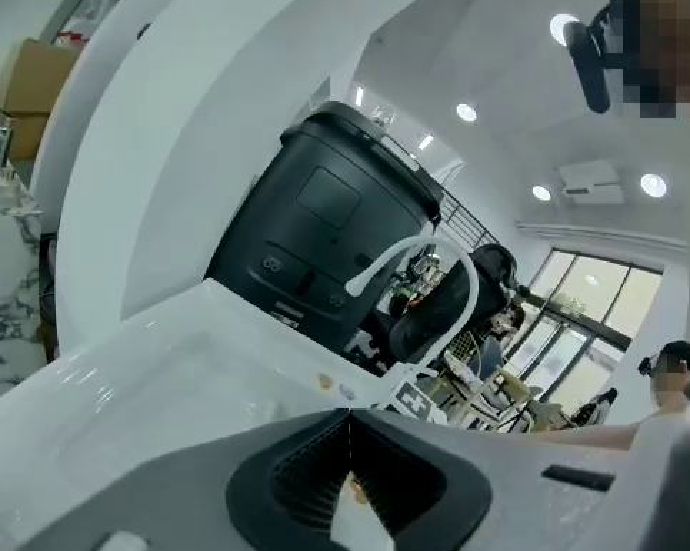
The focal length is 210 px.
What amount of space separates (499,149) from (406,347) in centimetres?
598.0

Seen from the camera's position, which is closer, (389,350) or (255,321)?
(255,321)

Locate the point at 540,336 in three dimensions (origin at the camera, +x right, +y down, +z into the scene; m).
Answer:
(4.899, 1.367, 4.075)

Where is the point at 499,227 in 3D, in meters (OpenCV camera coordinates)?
(4.597, -1.566, 5.647)

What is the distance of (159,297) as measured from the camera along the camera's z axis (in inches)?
12.82

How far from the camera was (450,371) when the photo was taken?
51.14 inches

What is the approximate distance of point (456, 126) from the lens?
4621 millimetres

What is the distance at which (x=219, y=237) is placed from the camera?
453 millimetres

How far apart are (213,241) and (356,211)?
39.7 centimetres

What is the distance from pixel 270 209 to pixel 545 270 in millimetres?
7315

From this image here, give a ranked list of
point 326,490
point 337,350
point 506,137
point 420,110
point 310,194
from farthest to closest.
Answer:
point 420,110, point 506,137, point 337,350, point 310,194, point 326,490

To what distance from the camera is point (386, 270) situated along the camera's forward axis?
2.422 feet

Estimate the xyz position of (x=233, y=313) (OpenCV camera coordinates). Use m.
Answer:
(-0.228, 0.073, 0.409)

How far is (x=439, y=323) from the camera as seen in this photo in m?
0.984

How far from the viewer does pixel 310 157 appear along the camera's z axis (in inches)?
23.03

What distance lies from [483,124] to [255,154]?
604.8 cm

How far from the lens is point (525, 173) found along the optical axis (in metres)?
4.332

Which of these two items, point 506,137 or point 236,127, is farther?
point 506,137

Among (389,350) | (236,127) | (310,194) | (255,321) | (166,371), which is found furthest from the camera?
(389,350)

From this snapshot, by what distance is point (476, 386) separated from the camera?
1.218 m

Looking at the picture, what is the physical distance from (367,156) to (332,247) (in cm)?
29.3

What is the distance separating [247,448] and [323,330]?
0.698m
